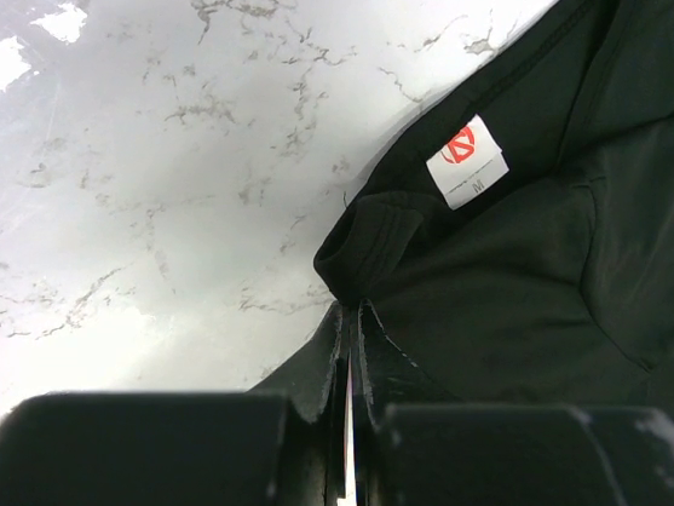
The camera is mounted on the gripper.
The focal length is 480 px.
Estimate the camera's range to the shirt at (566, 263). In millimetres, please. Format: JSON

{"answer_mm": 207}

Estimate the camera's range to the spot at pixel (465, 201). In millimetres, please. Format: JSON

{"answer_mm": 179}

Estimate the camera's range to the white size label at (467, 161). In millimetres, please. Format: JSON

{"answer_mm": 177}

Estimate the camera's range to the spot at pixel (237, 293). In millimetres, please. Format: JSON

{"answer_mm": 168}

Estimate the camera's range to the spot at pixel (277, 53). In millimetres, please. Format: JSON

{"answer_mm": 147}

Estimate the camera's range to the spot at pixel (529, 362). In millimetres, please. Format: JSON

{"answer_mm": 217}

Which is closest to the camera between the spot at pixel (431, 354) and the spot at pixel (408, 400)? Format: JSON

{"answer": "spot at pixel (408, 400)"}

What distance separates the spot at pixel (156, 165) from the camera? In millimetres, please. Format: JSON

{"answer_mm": 143}

